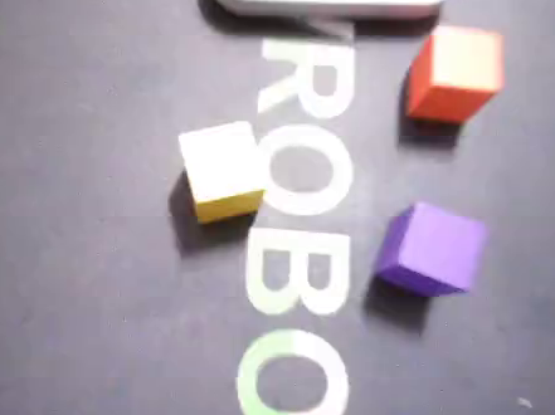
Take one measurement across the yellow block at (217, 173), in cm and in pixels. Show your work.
Physical span ≈ 2.6 cm
Edges: (187, 180), (259, 164)
Span in pixels = √((259 − 187)² + (180 − 164)²) = 74 px
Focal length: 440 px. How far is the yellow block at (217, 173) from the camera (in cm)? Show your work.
Distance = focal length × physical span / span in pixels = 440 × 2.6 / 74 = 15.5 cm
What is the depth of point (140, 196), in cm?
17.2
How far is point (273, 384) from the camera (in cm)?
16.9
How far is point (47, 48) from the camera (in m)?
0.173
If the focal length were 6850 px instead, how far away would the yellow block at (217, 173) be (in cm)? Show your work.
Distance = focal length × physical span / span in pixels = 6850 × 2.6 / 74 = 240.7 cm
